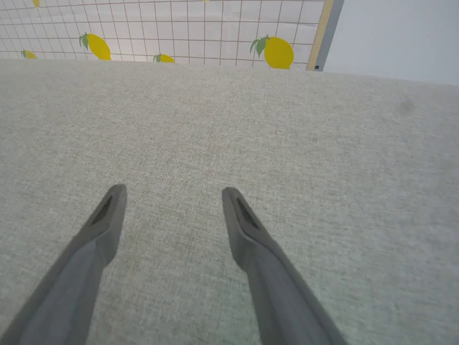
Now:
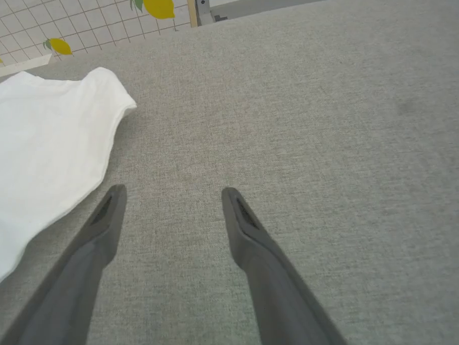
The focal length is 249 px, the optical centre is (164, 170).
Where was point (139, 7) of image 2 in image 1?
[259, 51]
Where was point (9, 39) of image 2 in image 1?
[126, 42]
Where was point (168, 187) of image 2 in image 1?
[404, 240]
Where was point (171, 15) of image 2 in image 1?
[286, 68]
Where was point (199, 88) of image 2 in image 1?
[412, 132]
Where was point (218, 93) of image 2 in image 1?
[441, 146]
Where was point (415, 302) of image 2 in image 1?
out of view
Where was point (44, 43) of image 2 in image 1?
[155, 56]
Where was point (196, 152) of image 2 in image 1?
[436, 206]
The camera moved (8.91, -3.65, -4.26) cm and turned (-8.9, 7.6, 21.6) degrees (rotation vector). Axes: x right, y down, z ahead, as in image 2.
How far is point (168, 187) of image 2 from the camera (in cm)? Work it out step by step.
Same point in image 1: (404, 240)
Lens distortion: too large to triangulate
Depth by eye ~ 16.2 cm
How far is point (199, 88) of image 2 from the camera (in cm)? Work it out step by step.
Same point in image 1: (412, 132)
Lens distortion: too large to triangulate
Depth by eye ~ 21.2 cm
